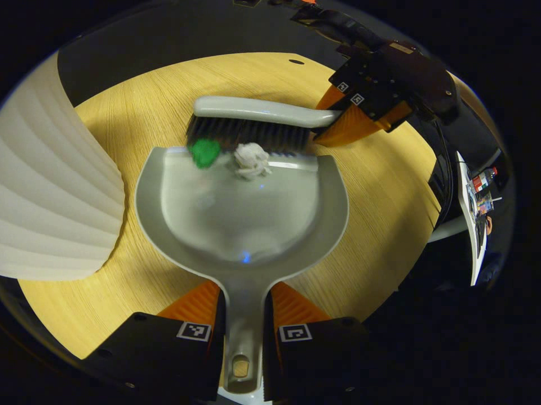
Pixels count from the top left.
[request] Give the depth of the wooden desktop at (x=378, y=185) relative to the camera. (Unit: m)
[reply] 0.229
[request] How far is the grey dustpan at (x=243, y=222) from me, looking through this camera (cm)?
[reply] 16.6
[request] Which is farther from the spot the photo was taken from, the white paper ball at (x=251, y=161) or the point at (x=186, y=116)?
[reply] point at (x=186, y=116)
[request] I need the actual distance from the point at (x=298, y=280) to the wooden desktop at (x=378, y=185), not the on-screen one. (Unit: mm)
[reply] 186
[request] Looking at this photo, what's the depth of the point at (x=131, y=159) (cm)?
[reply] 16.0
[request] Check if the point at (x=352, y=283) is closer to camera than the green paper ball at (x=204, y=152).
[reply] No
